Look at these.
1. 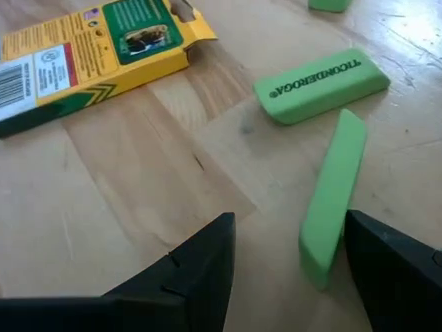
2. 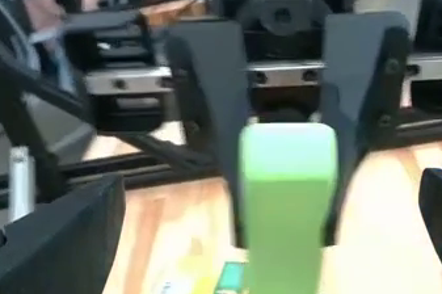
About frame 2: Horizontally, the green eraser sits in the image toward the right.
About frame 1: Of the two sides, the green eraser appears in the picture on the right.
